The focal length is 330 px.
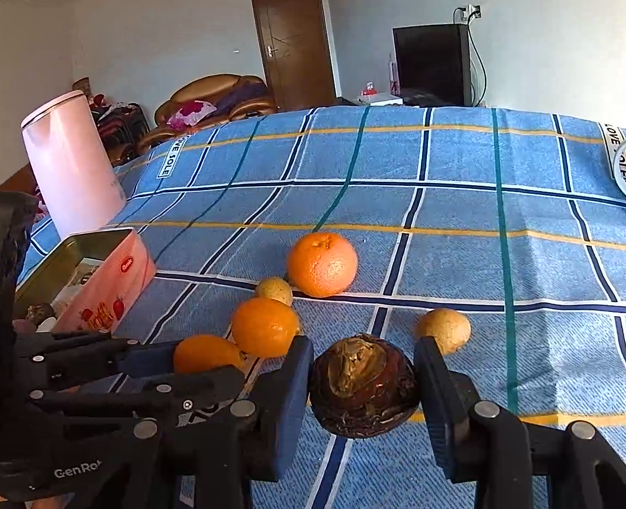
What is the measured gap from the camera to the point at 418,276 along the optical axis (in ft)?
0.71

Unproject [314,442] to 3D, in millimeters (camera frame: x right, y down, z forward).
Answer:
(-2, 89, 141)

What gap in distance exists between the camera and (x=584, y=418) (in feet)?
0.34

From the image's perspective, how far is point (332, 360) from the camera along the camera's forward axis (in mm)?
100

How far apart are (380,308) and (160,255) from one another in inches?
9.04

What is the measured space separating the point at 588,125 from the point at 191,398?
445 mm

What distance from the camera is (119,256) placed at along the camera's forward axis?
251 millimetres

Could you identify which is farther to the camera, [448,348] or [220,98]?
[220,98]

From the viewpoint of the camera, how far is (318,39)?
3717 millimetres

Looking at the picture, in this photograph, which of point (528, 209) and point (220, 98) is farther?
point (220, 98)

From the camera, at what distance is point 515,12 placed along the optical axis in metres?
0.92

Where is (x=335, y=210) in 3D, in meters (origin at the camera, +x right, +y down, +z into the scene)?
(0.021, -0.041, 0.309)

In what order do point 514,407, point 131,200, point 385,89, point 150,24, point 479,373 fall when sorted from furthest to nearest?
1. point 150,24
2. point 385,89
3. point 131,200
4. point 479,373
5. point 514,407

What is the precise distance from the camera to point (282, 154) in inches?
15.67

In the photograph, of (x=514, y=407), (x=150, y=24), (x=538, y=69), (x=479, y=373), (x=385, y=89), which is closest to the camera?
(x=514, y=407)

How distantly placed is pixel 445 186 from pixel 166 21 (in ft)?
14.57

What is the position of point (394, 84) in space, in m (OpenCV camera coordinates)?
(0.557, -1.244, 2.141)

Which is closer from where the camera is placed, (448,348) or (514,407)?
(514,407)

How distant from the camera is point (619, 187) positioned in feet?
0.72

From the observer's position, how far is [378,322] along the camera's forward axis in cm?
19.2

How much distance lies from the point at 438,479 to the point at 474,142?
318 millimetres

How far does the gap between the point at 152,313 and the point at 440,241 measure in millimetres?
234

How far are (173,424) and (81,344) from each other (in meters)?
0.09
